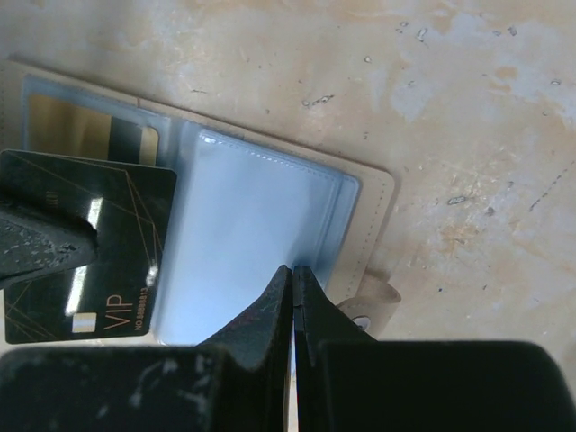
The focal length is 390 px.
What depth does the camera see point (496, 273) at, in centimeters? Point (496, 273) sits about 14.5 centimeters away.
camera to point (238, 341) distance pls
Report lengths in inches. Maybe 3.1 inches.
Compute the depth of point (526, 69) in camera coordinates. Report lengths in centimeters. 12.4 centimeters.
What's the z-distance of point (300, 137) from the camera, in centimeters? The camera is 14.6 centimeters from point (300, 137).
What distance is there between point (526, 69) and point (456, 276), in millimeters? Around 77 millimeters.
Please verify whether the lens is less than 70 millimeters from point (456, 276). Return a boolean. False
